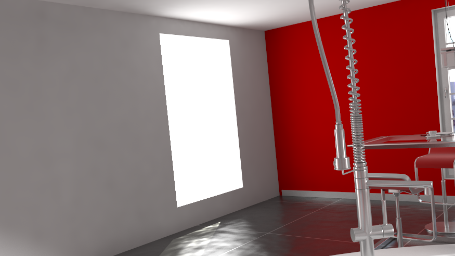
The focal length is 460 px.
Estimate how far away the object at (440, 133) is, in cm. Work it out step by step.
Endpoints: (426, 133), (454, 133)
Actual size ≈ 24.5 cm
Apparent size = 454 − 426 = 28 px
Depth = focal length × actual size / apparent size = 460 × 24.5 / 28 = 402.5 cm
